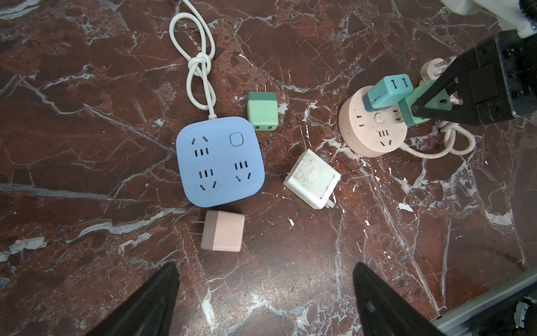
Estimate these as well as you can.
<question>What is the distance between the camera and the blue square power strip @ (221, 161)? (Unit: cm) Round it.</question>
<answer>23 cm</answer>
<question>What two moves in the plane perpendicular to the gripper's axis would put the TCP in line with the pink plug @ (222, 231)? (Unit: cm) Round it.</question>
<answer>5 cm left; 7 cm down</answer>
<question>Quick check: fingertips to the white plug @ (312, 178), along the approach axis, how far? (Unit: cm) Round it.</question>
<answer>15 cm</answer>
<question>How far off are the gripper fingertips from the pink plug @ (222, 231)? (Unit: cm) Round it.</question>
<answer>14 cm</answer>
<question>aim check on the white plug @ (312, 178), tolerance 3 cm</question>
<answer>no</answer>
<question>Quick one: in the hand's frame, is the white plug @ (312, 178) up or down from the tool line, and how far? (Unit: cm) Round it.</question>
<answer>3 cm down</answer>
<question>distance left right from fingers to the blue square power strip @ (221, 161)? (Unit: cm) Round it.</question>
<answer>5 cm left</answer>
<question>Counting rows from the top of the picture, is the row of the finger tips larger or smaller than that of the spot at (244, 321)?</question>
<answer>smaller</answer>
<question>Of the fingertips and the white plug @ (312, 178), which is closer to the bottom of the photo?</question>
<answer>the fingertips</answer>
